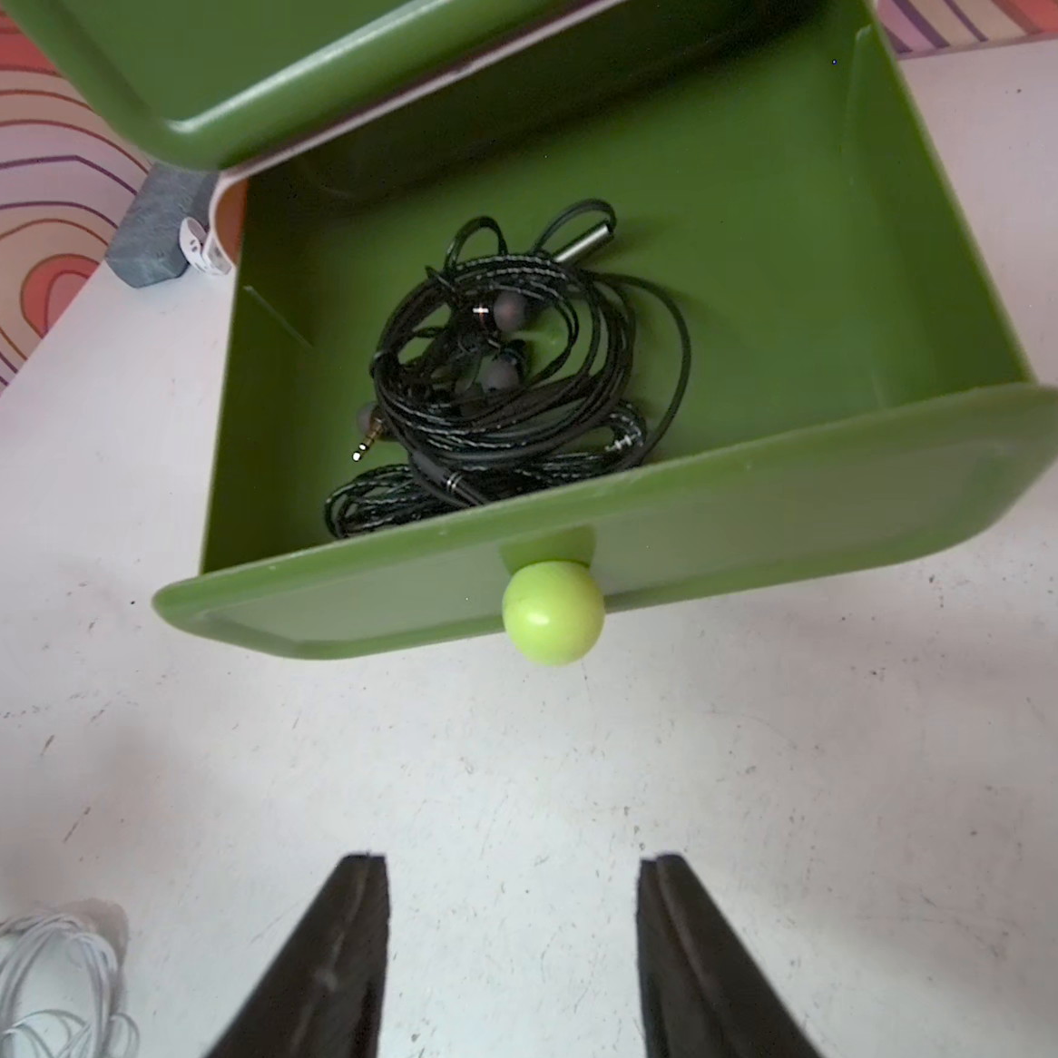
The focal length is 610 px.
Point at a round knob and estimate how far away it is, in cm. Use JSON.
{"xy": [554, 602], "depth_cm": 13.8}
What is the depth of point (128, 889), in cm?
27.2
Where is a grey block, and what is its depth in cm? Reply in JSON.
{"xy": [143, 259], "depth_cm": 51.2}
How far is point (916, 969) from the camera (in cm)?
16.7
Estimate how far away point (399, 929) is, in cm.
22.2
